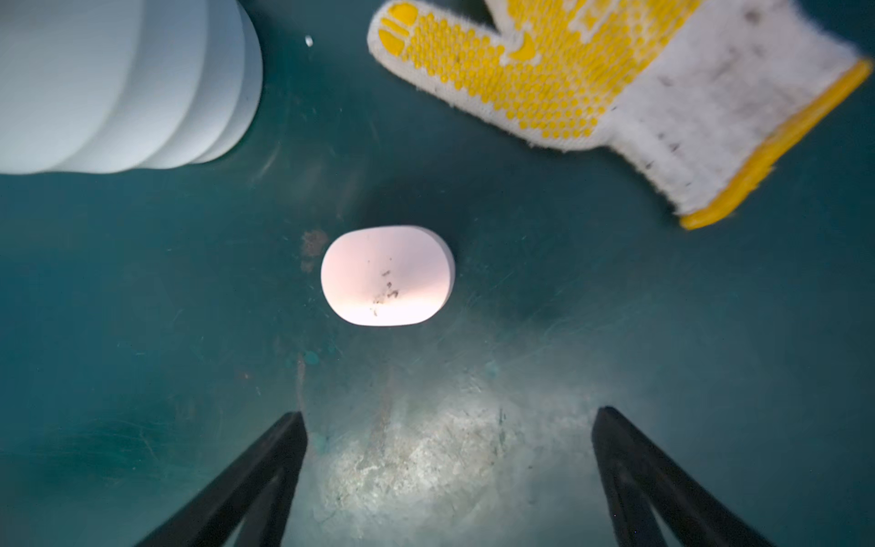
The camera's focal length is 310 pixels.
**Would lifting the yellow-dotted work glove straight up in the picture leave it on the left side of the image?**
no

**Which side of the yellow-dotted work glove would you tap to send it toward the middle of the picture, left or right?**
right

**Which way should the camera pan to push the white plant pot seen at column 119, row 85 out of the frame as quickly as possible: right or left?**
right

